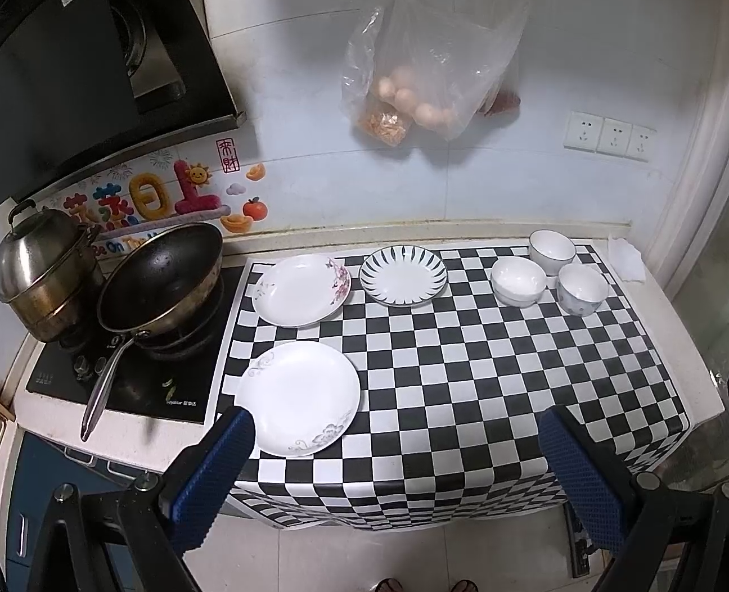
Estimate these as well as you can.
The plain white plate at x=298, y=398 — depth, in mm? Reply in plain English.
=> Estimated at 566 millimeters.
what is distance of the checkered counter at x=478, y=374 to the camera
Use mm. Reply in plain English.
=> 566 millimeters.
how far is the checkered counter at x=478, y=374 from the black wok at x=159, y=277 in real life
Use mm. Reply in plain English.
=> ~738 millimeters
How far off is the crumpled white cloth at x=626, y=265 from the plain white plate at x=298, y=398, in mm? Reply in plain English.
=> Close to 831 millimeters.
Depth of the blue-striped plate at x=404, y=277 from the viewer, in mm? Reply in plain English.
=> Estimated at 751 millimeters.
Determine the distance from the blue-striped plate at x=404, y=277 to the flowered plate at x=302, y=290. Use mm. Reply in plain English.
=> It comes to 226 millimeters.
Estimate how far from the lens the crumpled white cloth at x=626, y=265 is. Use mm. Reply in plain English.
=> Somewhere near 690 millimeters.
